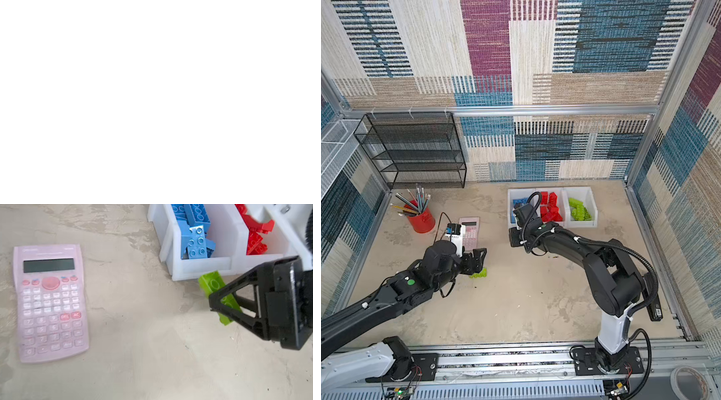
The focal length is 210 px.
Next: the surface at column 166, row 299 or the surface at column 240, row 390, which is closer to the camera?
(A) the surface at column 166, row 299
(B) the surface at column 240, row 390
B
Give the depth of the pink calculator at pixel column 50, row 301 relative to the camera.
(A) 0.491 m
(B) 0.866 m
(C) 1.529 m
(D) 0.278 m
D
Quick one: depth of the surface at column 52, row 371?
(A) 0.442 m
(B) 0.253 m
B
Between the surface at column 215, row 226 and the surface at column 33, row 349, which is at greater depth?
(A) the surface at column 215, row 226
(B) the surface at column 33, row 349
A
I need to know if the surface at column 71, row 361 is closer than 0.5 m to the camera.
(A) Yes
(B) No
A
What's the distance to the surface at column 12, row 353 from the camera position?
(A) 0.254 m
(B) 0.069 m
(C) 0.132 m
A
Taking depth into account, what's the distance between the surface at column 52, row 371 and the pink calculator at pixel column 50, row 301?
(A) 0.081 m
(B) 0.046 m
A
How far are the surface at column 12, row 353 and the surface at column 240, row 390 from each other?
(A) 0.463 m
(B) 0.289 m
B
